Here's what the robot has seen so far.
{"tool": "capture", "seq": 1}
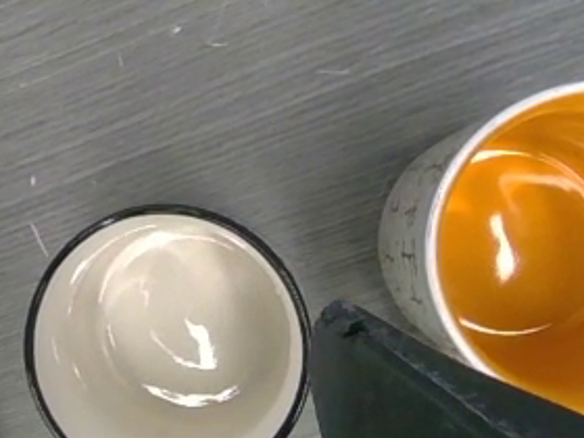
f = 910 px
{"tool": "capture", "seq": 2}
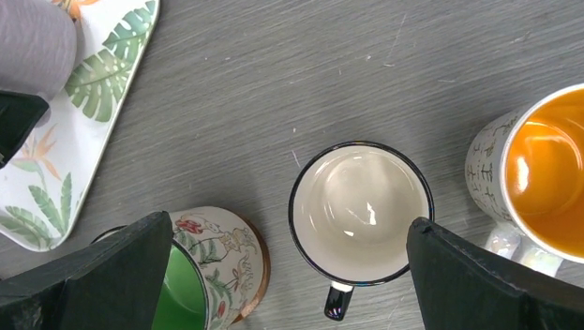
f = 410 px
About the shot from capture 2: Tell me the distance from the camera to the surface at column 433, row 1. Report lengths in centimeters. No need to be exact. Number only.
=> 33
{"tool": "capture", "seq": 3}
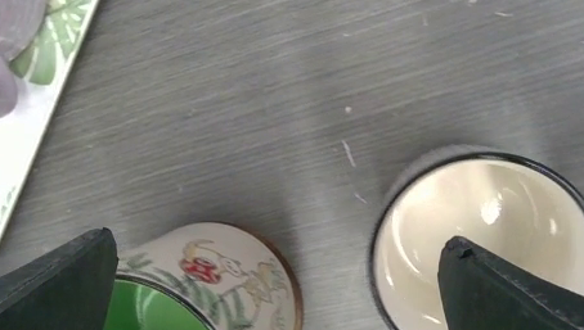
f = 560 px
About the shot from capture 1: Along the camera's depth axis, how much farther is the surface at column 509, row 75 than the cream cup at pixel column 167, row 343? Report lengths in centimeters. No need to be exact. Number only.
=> 9
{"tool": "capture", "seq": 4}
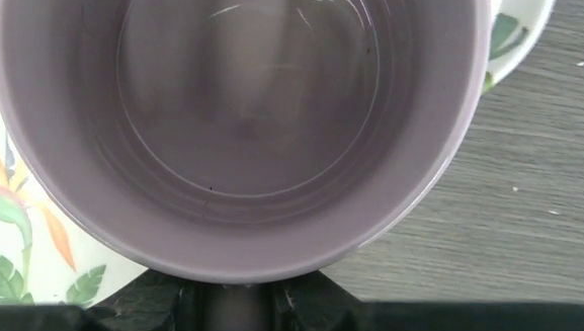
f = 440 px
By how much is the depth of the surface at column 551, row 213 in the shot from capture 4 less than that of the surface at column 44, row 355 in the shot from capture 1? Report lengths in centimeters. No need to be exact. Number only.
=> 7
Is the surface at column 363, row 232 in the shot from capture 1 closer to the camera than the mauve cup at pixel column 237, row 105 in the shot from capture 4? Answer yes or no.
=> No.
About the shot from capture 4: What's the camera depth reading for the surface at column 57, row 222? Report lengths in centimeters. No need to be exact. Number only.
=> 18
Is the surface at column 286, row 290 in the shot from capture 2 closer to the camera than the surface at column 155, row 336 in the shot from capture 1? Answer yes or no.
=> No.
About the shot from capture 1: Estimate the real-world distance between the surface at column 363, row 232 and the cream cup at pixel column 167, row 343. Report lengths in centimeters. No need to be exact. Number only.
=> 11
